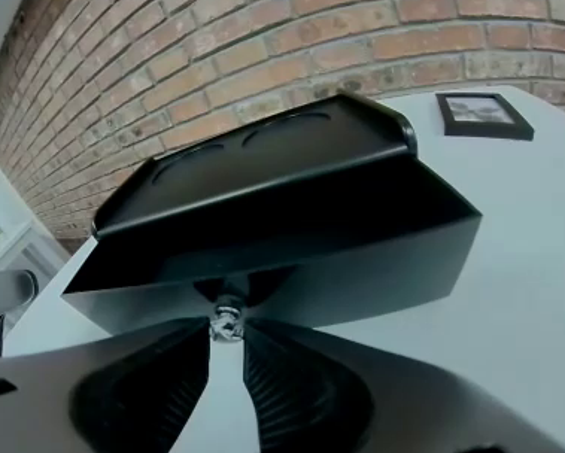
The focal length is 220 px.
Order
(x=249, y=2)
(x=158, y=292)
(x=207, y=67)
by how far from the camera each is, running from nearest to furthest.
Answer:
(x=158, y=292), (x=249, y=2), (x=207, y=67)

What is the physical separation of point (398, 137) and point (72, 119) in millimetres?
905

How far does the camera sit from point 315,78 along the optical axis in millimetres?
395

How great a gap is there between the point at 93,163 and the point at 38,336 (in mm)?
716

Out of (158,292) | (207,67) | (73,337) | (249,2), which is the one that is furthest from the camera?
(207,67)

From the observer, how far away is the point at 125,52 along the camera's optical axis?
14.43 inches

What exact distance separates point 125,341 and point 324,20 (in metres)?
0.50

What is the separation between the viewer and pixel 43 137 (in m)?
0.56

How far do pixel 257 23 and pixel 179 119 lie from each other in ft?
0.96

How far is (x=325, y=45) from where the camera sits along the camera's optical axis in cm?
34.9

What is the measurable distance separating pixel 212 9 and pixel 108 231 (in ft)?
1.51

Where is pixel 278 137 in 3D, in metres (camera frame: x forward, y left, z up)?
(0.168, 0.002, 0.069)

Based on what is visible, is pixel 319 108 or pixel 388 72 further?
pixel 388 72

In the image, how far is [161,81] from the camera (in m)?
0.42

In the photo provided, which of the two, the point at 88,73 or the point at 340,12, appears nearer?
the point at 340,12

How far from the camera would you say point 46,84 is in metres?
0.41

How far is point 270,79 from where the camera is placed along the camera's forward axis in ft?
1.33

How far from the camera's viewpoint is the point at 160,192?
0.538 feet

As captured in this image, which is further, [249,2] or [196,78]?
[196,78]

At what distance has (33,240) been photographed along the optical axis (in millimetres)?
647

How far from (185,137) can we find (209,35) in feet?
0.85

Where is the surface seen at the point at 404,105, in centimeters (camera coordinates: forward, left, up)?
(34.9, -22.0, 20.3)

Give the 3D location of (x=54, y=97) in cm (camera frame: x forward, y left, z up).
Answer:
(44.2, 74.8, 43.8)
